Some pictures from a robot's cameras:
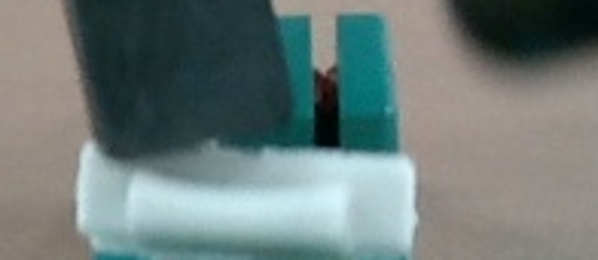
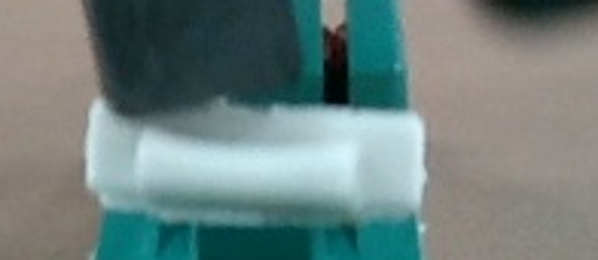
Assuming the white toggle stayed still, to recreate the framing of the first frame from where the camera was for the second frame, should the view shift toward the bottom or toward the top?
toward the top
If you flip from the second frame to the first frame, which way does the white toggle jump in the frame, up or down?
down
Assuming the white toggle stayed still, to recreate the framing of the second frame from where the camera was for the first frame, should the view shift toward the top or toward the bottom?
toward the bottom
